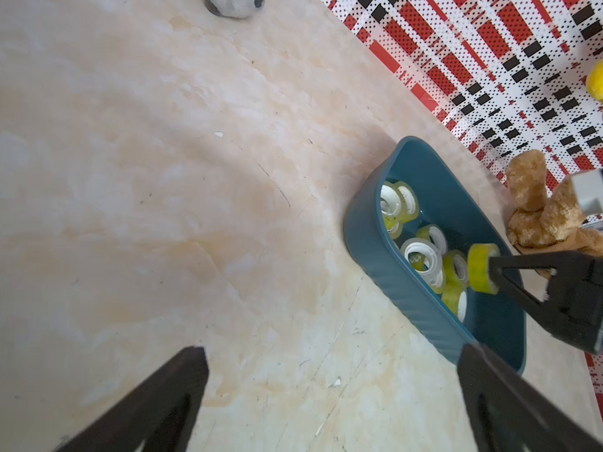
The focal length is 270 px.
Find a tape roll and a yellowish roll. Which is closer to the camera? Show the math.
Tape roll: at (410, 213), depth ~ 34.0 cm
Yellowish roll: at (483, 251), depth ~ 28.9 cm
Comparison: 28.9 < 34.0
Closer: yellowish roll
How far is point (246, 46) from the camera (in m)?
0.297
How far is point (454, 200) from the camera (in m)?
0.362
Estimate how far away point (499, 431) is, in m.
0.079
